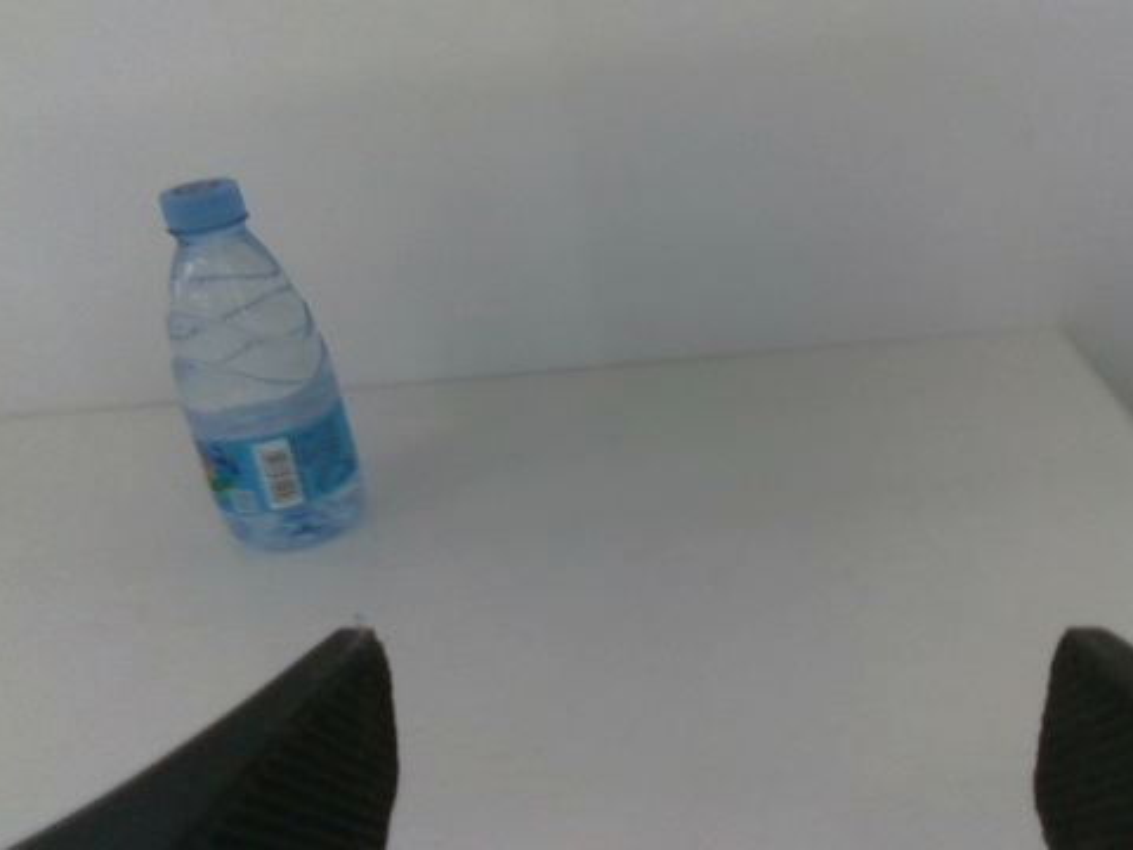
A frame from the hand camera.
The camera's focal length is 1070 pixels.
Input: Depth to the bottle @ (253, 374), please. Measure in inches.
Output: 18.1 inches
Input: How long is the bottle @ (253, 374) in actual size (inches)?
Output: 6.6 inches
